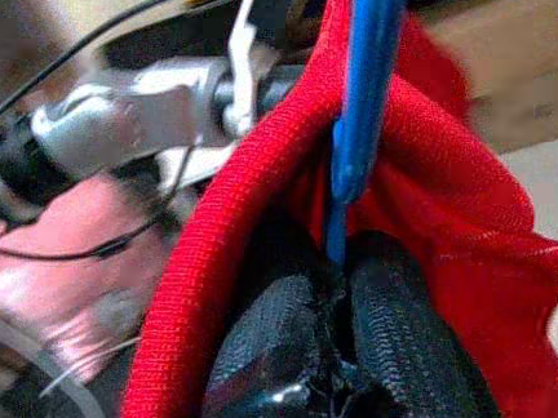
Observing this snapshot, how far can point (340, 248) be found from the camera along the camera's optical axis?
0.268 ft

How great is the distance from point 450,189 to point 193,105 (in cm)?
28.0

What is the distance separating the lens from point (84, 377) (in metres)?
0.848

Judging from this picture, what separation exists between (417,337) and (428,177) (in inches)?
1.57

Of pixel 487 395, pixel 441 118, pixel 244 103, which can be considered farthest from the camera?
pixel 244 103

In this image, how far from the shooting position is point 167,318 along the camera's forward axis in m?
0.070

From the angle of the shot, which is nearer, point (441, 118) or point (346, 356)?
point (346, 356)

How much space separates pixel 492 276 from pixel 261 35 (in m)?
0.265

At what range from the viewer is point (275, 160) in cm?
7.6

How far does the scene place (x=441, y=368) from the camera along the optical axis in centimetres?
6.2

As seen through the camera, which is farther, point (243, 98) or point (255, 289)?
point (243, 98)

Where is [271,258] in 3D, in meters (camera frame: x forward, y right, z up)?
(0.073, -0.001, -0.007)

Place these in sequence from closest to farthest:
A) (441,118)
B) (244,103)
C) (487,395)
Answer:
(487,395), (441,118), (244,103)

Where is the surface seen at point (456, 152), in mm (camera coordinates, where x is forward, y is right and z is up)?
(93, 32, 10)

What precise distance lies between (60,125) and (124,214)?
0.567 meters

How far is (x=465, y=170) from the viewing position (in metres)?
0.095

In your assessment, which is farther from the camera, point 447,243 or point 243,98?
point 243,98

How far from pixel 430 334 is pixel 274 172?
0.101ft

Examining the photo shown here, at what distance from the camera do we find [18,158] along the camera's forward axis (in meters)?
0.358

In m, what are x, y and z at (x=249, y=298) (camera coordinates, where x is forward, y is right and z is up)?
(0.068, -0.004, -0.012)

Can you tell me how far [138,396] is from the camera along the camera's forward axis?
0.229 ft

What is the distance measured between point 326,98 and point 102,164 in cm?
32.2

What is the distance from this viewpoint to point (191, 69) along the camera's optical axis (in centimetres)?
35.6
